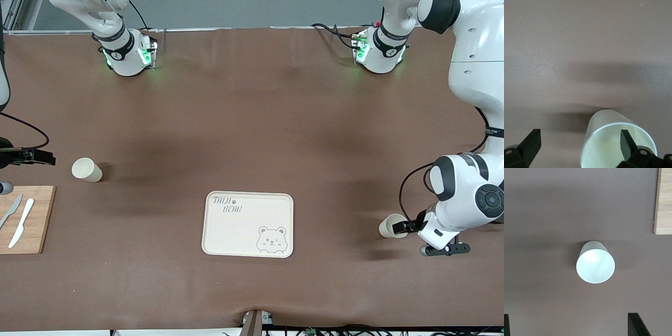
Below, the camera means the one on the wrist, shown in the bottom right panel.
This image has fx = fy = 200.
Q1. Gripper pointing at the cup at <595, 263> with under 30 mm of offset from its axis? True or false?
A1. False

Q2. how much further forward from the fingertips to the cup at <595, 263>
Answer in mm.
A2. 301 mm

